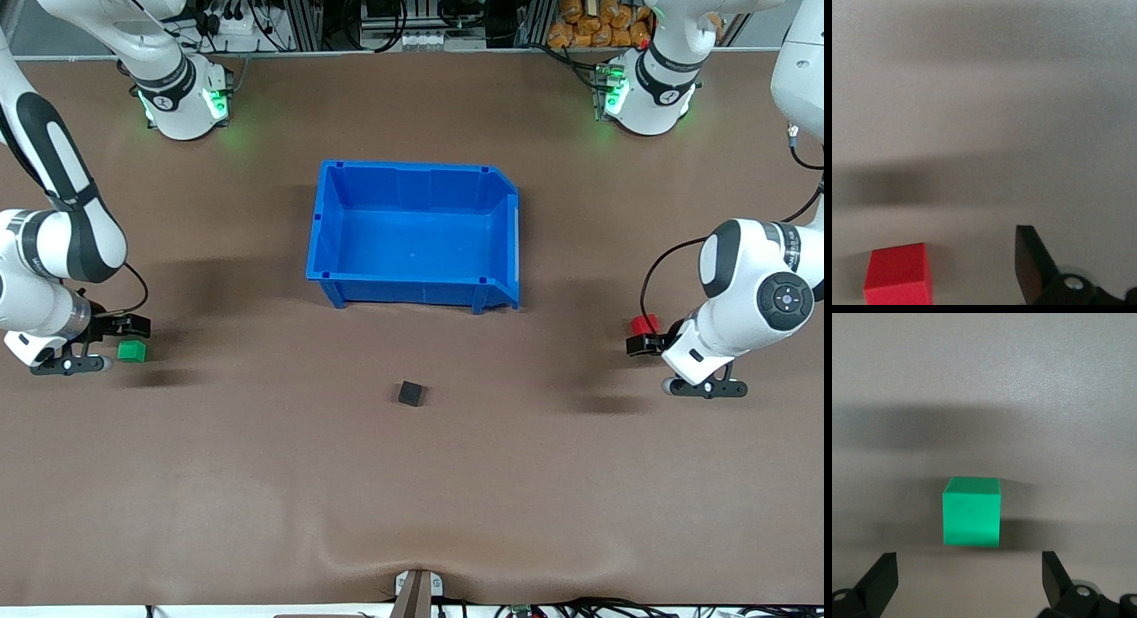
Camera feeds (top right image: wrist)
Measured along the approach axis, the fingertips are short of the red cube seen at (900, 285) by 2.2cm.
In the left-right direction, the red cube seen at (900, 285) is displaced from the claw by 0.9cm left.
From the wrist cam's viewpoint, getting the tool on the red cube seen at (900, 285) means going down.
